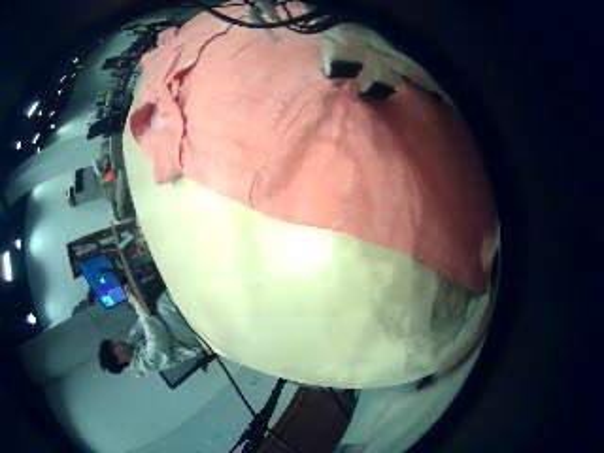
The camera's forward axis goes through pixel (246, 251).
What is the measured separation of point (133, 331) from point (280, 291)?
1.539 metres

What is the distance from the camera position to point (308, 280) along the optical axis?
3.79 inches

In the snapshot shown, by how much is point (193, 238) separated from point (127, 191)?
12.649 ft

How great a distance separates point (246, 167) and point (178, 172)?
0.085 meters

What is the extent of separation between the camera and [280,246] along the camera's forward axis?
3.98 inches

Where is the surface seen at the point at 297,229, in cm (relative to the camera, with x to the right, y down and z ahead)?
(3.3, -1.4, 8.9)

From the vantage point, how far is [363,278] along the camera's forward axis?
7.2 centimetres

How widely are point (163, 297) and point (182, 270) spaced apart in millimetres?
856

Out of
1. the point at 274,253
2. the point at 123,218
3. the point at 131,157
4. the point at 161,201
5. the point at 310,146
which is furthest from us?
the point at 123,218

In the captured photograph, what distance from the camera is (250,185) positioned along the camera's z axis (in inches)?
3.83

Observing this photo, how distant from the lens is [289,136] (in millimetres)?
67

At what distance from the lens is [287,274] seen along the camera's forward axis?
105 millimetres

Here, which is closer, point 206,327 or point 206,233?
point 206,233

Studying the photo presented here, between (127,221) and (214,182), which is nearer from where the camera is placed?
(214,182)

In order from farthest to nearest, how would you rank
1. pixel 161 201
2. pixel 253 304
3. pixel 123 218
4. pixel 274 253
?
pixel 123 218 → pixel 161 201 → pixel 253 304 → pixel 274 253

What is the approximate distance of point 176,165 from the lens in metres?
0.123

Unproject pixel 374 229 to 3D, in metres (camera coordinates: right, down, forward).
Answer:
(0.070, -0.012, 0.060)

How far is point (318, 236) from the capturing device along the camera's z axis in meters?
0.082

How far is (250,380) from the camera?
130.4cm

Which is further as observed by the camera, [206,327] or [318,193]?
[206,327]

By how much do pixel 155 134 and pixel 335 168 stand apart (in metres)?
0.251

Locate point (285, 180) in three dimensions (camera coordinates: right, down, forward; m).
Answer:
(0.024, -0.044, 0.080)

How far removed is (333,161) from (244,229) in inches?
3.14
